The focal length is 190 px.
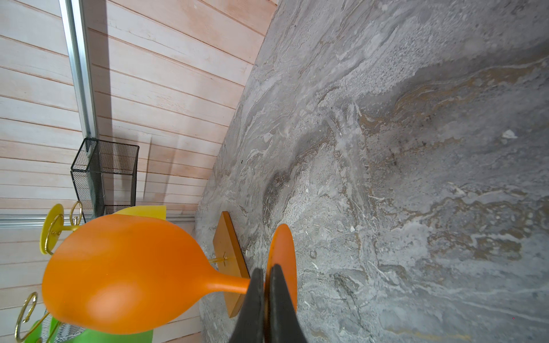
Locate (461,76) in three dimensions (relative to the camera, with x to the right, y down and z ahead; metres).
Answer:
(0.163, -0.071, 0.157)

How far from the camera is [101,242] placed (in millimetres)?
136

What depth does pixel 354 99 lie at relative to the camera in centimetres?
24.1

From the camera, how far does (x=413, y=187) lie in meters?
0.179

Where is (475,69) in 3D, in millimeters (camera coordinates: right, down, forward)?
(167, -73, 150)

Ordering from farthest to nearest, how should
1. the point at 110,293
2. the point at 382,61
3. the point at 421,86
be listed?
the point at 382,61, the point at 421,86, the point at 110,293

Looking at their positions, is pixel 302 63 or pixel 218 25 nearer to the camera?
pixel 302 63

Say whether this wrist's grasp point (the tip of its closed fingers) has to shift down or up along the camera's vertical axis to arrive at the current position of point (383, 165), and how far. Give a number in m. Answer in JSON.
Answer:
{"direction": "up", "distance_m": 0.055}

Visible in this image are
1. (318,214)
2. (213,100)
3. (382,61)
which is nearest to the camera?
(382,61)

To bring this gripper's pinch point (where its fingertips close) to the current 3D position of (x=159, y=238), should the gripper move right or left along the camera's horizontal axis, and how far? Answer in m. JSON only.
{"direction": "left", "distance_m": 0.075}

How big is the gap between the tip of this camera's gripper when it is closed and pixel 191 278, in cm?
6.5

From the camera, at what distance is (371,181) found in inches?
8.41

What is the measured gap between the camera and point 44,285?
5.41 inches

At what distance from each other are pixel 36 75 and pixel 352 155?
713 mm

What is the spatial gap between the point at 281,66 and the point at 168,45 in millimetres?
293

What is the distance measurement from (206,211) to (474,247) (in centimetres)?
78.6

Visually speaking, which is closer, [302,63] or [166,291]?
[166,291]

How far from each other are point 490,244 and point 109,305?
0.260m

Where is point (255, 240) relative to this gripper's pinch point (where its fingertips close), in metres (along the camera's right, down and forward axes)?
(-0.018, 0.097, 0.330)

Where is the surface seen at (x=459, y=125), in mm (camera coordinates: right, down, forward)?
(159, -33, 155)

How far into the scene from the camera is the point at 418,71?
18.4 cm

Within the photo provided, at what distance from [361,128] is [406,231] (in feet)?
0.368

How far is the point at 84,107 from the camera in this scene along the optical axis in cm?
48.4

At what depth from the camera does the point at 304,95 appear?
32.6 cm

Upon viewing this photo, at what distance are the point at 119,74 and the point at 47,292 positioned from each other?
0.522 m

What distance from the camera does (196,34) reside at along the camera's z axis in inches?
18.33

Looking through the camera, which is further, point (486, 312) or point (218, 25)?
point (218, 25)
